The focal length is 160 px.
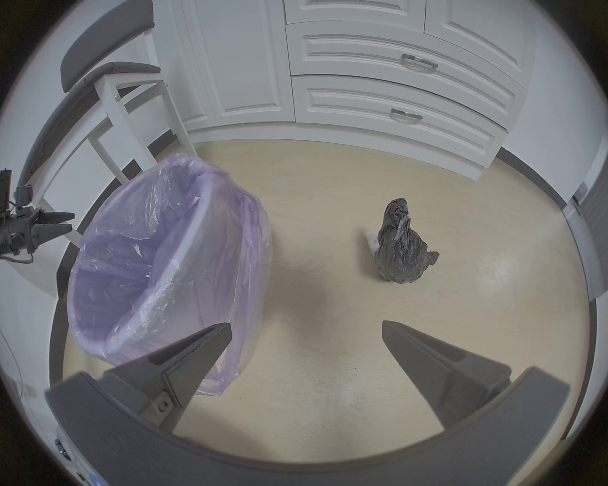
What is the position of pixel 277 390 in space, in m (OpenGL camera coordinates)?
(-0.044, -0.250, -0.220)

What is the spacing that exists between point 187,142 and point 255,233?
24.63 inches

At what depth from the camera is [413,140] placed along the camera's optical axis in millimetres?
471

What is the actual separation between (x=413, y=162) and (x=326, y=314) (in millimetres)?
628

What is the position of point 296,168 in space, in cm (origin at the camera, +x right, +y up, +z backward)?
(-2.3, 25.1, -52.3)

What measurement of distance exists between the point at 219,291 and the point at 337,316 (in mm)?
231

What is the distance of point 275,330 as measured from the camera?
279mm

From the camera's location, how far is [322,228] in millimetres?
388

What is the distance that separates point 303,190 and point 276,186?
0.085 metres

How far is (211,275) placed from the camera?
108mm

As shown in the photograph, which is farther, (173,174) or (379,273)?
(379,273)

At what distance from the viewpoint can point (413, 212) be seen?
1.297 feet

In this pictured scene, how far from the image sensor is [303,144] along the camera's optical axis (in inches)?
24.28

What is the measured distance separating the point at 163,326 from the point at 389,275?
26.7 centimetres

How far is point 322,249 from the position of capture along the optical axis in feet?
1.174

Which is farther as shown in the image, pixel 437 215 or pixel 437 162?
pixel 437 162

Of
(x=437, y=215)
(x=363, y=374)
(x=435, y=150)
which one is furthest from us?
(x=435, y=150)

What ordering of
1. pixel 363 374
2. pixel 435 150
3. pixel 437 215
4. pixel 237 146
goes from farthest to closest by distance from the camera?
pixel 237 146 > pixel 435 150 > pixel 437 215 > pixel 363 374

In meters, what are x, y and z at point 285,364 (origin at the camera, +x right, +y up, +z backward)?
(-0.032, -0.211, -0.245)

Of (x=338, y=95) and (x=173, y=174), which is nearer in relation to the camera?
(x=173, y=174)

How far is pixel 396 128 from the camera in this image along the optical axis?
0.457 m

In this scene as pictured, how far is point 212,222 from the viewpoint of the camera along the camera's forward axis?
107 mm

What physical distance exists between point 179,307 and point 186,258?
0.102 ft
